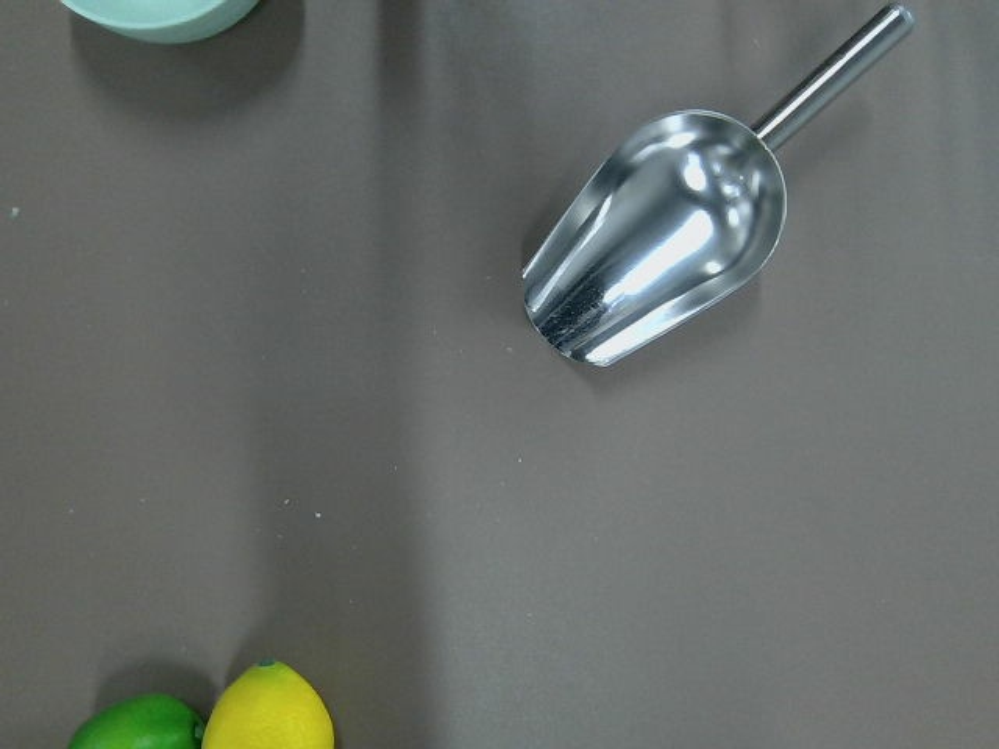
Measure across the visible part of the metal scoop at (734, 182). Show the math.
True size ≈ 8.3 cm
Opposite edges: (670, 114), (781, 232)
Size in pixels = √((781 - 670)² + (232 - 114)²) = 162 px
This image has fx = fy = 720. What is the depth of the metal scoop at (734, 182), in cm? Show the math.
Depth = focal length · true size / size in pixels = 720 · 8.3 / 162 = 36.9 cm
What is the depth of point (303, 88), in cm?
41.2
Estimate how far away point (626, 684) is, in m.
0.402
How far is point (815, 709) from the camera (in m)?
0.401
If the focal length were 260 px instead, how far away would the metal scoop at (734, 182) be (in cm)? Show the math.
Depth = focal length · true size / size in pixels = 260 · 8.3 / 162 = 13.3 cm
